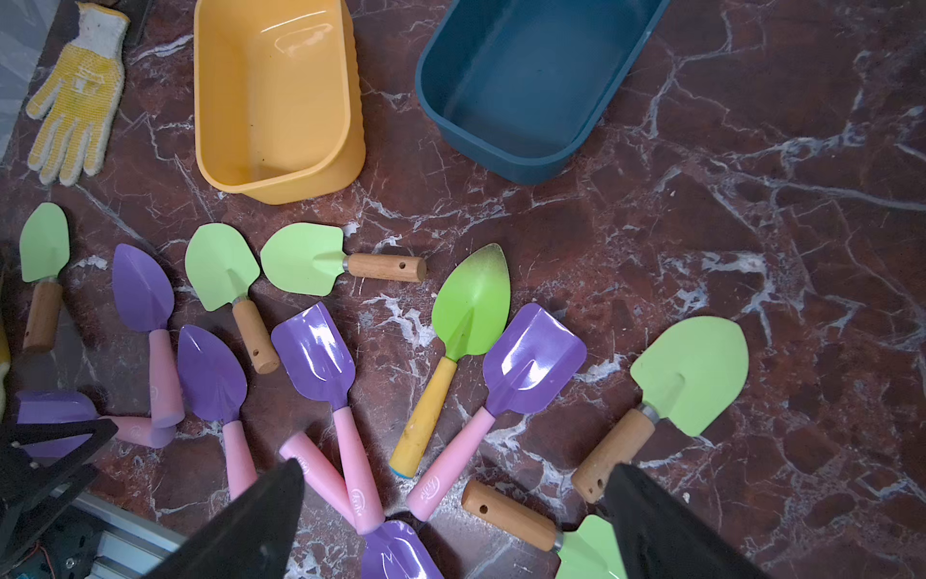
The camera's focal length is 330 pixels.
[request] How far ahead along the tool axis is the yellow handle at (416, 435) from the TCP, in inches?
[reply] Around 5.5 inches forward.
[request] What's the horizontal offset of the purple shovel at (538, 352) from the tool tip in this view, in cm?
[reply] Estimate: 7.6 centimeters right.
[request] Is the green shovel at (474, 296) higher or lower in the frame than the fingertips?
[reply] The green shovel at (474, 296) is higher in the frame.
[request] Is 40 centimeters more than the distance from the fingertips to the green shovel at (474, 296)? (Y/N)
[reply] Y
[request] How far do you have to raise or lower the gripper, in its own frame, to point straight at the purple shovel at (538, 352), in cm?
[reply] Go 9.1 centimeters down.
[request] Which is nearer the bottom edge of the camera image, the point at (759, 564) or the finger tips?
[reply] The point at (759, 564) is closer to the bottom edge than the finger tips.
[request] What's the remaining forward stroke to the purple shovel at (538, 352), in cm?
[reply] That'd be 18.0 centimeters.
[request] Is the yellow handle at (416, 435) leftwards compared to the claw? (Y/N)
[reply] Y
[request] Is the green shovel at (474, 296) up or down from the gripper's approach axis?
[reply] You'd move down.
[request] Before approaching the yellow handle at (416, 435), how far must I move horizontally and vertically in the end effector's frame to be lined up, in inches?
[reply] It's 1.3 inches left and 5.7 inches down.
